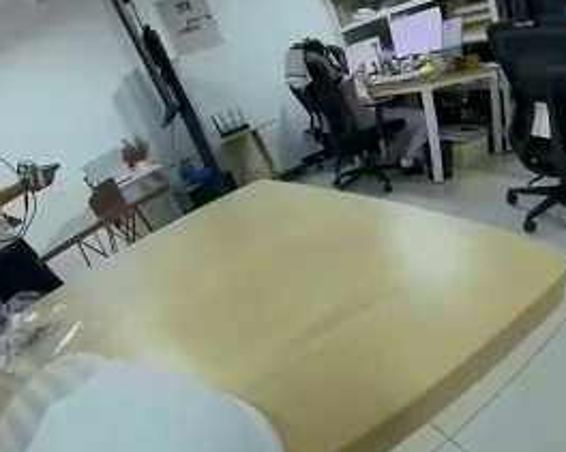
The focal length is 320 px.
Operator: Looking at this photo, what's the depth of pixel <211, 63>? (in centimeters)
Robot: 316.5 centimeters
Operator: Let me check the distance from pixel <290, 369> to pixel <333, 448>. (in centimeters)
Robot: 6.5 centimeters
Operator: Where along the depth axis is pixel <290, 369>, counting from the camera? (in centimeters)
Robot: 18.6 centimeters
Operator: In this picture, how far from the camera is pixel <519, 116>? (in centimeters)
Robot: 146.6 centimeters
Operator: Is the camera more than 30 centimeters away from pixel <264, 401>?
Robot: no
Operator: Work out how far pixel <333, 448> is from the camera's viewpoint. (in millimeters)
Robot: 126 millimeters
